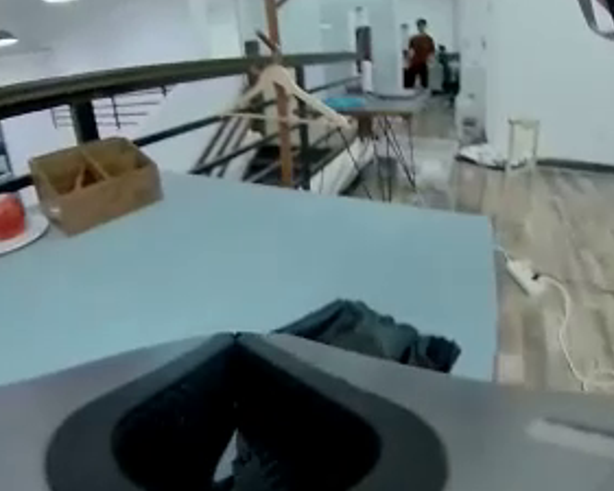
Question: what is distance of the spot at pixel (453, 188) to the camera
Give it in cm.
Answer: 246.0 centimeters

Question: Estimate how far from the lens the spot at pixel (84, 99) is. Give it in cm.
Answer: 68.4 centimeters

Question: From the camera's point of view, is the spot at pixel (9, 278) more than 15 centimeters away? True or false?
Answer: True

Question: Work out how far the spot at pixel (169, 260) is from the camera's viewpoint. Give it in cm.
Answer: 41.0 centimeters

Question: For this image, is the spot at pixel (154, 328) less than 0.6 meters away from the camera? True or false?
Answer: True

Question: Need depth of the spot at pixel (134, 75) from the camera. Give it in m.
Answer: 0.806 meters

